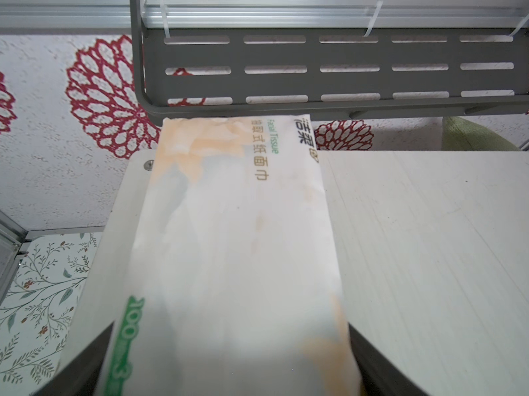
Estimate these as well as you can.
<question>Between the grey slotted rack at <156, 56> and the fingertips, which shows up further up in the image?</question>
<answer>In the image, the grey slotted rack at <156, 56> appears further up.</answer>
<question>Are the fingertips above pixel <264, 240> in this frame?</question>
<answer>No.</answer>
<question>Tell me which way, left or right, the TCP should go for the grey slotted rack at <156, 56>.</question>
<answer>Going by the photo, left.</answer>
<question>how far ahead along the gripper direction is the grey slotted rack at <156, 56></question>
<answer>Roughly 21.9 cm.</answer>
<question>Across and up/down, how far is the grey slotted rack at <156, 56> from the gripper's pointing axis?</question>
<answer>It's 8.5 cm to the left and 10.6 cm up.</answer>
